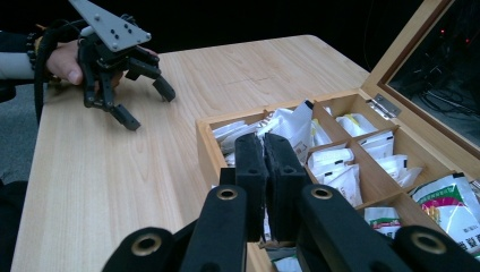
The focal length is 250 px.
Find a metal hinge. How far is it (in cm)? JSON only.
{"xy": [384, 107], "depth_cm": 30.7}
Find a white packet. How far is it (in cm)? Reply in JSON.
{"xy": [382, 218], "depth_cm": 20.8}
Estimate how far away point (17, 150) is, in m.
1.042
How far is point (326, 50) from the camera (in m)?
0.582
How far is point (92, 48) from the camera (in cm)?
31.9
